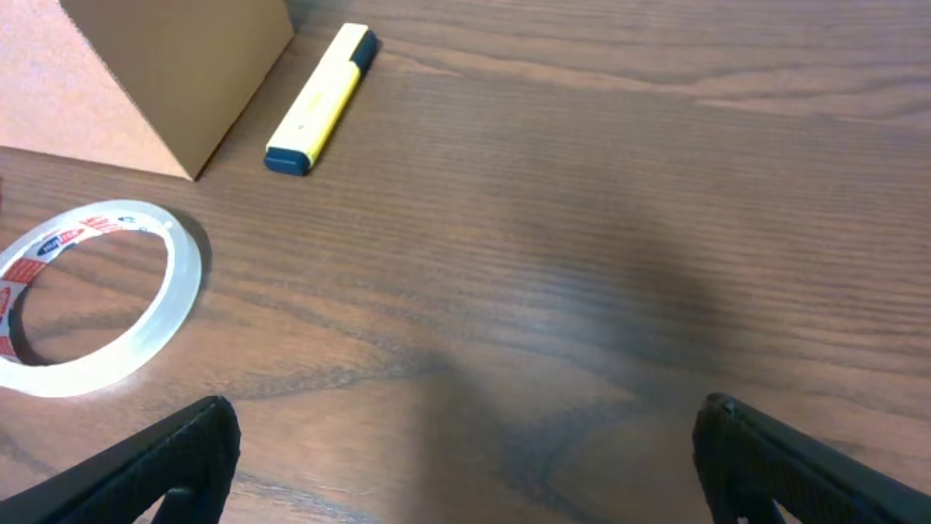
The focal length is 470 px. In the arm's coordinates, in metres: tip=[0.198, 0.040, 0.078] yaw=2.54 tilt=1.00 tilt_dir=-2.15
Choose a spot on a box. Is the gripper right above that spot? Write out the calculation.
Box: at (134, 73)
Where the gripper would land: (470, 490)
Offset right in the picture: about -0.143 m
Offset up in the picture: about 0.154 m
Picture right, in the arm's axes = (cos(yaw), sin(yaw)) = (cos(2.54), sin(2.54)) = (-0.824, 0.566)
Picture up, in the arm's axes = (-sin(yaw), cos(yaw)) = (-0.566, -0.824)
Move = offset right * picture right + offset up * picture up = -0.143 * (-0.824, 0.566) + 0.154 * (-0.566, -0.824) = (0.031, -0.208) m
Goal = tip + move = (0.198, 0.040) + (0.031, -0.208) = (0.229, -0.168) m
Length of the move = sqrt(0.031^2 + (-0.208)^2) = 0.210 m
Lined up (within 0.02 m)? 0.210 >= 0.02, so no
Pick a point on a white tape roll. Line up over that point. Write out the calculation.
White tape roll: at (89, 373)
Where the gripper would land: (470, 490)
Offset right in the picture: about -0.154 m
Offset up in the picture: about 0.040 m
Picture right, in the arm's axes = (cos(yaw), sin(yaw)) = (cos(2.54), sin(2.54)) = (-0.824, 0.566)
Picture up, in the arm's axes = (-sin(yaw), cos(yaw)) = (-0.566, -0.824)
Move = offset right * picture right + offset up * picture up = -0.154 * (-0.824, 0.566) + 0.040 * (-0.566, -0.824) = (0.104, -0.120) m
Goal = tip + move = (0.198, 0.040) + (0.104, -0.120) = (0.302, -0.080) m
Length of the move = sqrt(0.104^2 + (-0.120)^2) = 0.159 m
Lined up already (within 0.02 m)? 0.159 >= 0.02, so no
